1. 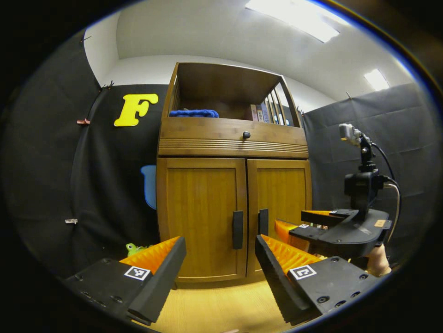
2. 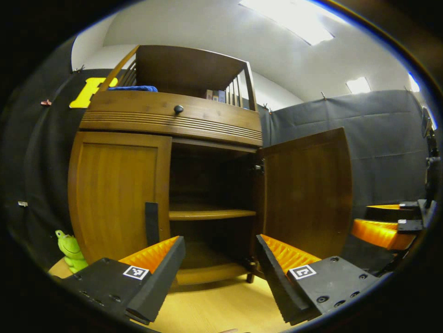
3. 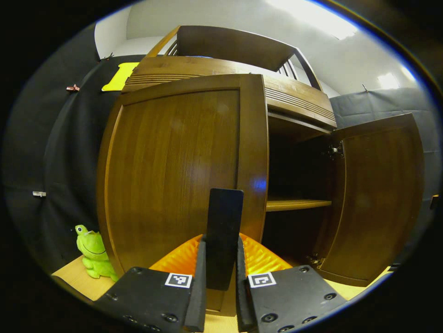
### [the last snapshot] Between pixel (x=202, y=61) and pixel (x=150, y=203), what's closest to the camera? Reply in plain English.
I'd say pixel (x=150, y=203).

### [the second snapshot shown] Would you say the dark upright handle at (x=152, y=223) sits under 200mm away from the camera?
no

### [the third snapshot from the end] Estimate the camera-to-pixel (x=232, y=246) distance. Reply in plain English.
Maybe 438mm.

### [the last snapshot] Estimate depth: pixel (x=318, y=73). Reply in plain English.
Its depth is about 1770mm.

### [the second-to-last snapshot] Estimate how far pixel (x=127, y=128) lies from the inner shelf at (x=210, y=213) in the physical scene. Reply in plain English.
About 354mm, straight-line.

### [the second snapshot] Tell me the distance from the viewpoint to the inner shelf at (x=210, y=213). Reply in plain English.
Approximately 403mm.

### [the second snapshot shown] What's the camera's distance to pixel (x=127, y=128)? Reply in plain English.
It's roughly 321mm from the lens.

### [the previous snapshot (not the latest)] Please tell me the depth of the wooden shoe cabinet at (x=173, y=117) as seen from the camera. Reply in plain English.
Roughly 382mm.

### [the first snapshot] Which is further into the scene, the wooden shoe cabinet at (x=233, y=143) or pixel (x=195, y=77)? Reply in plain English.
Farther: pixel (x=195, y=77)

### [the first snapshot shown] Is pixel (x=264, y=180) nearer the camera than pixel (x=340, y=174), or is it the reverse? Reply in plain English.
That's pixel (x=264, y=180).

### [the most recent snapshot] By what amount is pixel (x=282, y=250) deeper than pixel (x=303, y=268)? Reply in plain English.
430mm behind.

